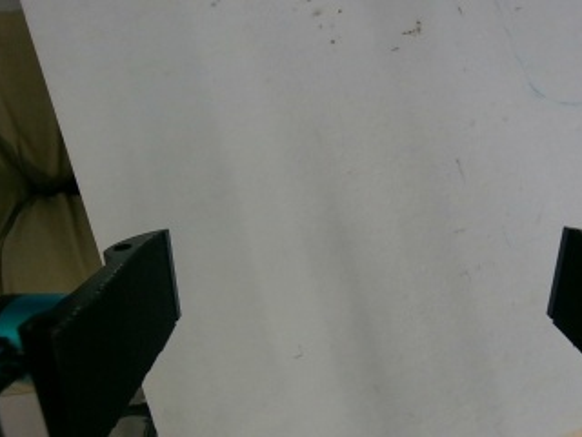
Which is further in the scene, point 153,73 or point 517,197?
point 153,73

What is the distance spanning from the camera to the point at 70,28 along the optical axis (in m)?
0.27

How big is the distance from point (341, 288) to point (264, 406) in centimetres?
8.9

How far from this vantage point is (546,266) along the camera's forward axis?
9.55 inches

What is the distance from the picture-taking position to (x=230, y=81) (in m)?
0.26

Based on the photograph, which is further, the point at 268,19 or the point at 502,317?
the point at 268,19

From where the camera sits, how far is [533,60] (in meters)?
0.25

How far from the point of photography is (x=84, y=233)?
39.3 cm

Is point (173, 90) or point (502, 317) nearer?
point (502, 317)

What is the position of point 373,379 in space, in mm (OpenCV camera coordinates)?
(53, 102, 247)

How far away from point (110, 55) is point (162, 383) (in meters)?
0.22

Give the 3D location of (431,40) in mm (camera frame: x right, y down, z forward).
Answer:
(94, -118, 255)

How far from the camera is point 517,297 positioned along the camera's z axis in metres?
0.24

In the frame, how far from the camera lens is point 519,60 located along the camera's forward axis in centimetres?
25.1

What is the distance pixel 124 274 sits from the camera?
7.9 centimetres

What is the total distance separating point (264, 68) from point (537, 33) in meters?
0.18

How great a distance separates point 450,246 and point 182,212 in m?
0.17

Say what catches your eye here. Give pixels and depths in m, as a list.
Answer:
- bare white sheet (371, 210): 0.252 m
